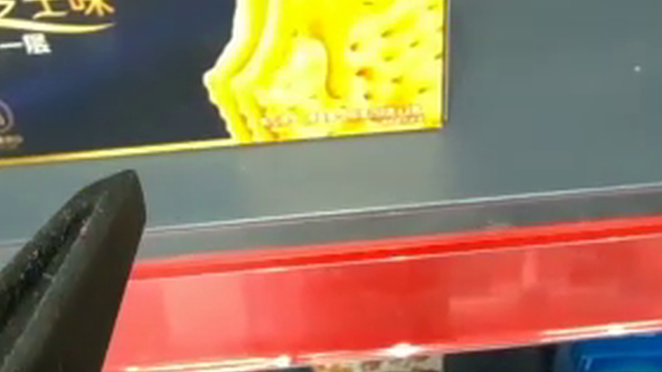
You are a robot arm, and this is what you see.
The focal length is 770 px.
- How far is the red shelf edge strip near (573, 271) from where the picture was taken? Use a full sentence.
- The range from the camera to the red shelf edge strip near (573, 271) is 9 inches.
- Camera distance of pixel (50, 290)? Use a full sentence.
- The distance from the camera to pixel (50, 290) comes out to 4 inches.
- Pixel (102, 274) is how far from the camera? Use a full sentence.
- Pixel (102, 274) appears at a camera distance of 4 inches.
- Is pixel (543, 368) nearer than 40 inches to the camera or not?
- Yes
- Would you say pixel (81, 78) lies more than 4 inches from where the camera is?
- Yes
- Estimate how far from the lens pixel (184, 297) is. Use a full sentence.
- The camera sees pixel (184, 297) at a depth of 9 inches.
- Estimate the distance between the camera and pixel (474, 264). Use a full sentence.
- Along the camera's viewing axis, pixel (474, 264) is 9 inches out.
